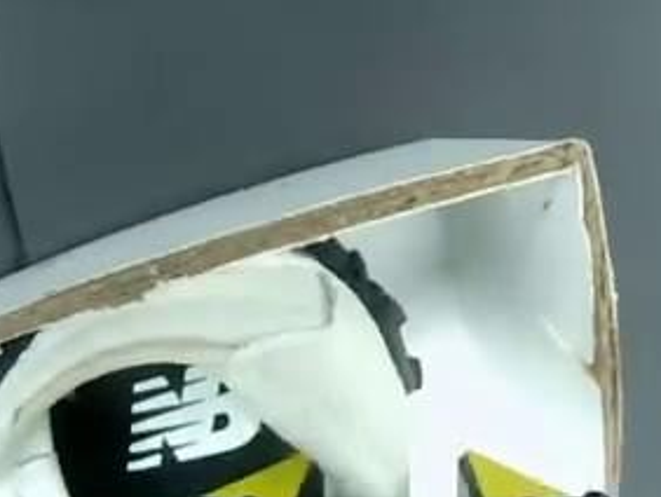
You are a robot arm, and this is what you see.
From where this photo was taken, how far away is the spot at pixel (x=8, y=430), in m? Roughly 0.097 m.
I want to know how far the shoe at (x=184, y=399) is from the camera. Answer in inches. Maybe 5.8 in.
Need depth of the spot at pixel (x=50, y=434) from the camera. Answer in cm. I'd estimate 11.0 cm.
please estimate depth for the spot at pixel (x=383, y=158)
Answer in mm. It's 162 mm away.
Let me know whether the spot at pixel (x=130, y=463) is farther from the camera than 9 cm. yes
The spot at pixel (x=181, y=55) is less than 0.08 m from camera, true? no
